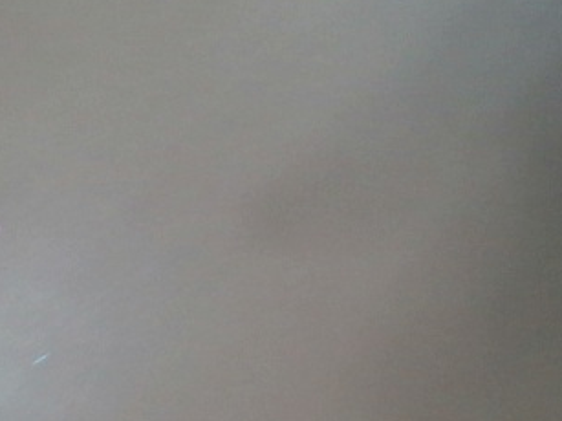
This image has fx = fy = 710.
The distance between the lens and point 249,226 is 45.1 centimeters.
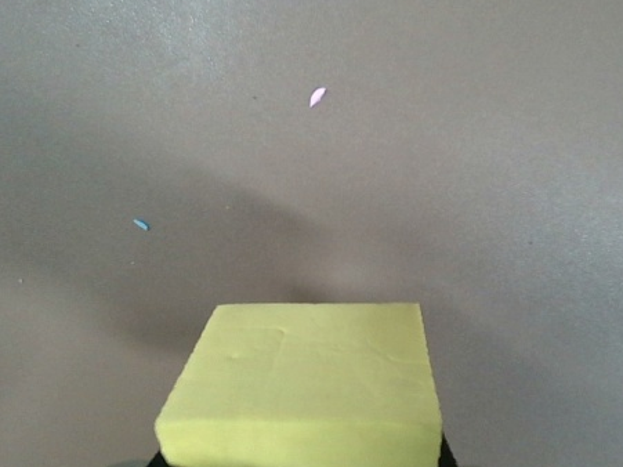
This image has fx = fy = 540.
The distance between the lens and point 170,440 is 11.9 centimeters.
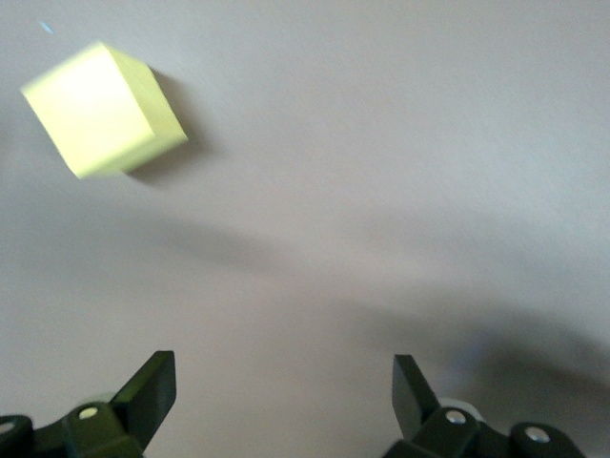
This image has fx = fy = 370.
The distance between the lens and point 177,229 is 31.1 centimeters.
